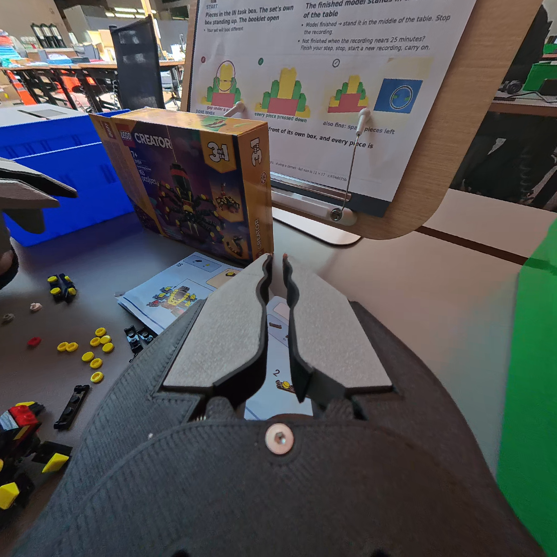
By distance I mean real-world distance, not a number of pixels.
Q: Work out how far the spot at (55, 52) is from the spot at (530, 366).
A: 6454 mm
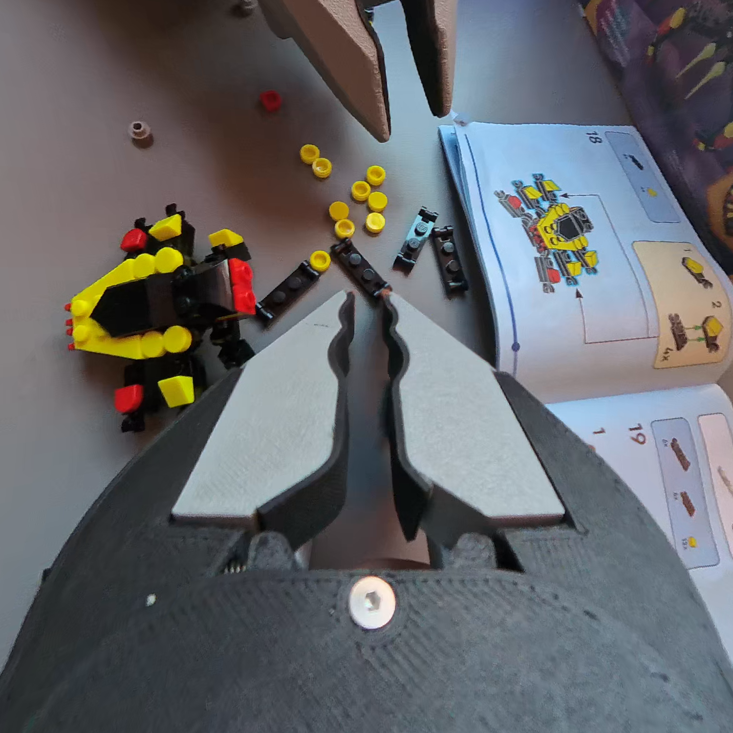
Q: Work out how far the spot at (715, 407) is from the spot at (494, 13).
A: 213 mm
